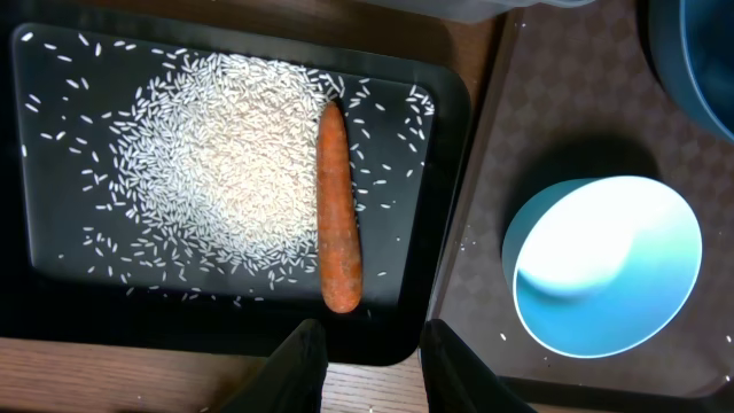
To center on the carrot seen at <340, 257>, the arm must translate left.
The side of the gripper that the black tray seen at <64, 309> is on is the left.
With respect to the fingers, the pale blue-white bowl seen at <602, 244> is located on the right.
The forward distance from the fingertips along the tool axis to the carrot is 0.122 m.
In the gripper's forward direction, the gap from the tips to the pale blue-white bowl seen at <602, 244> measures 0.156 m.
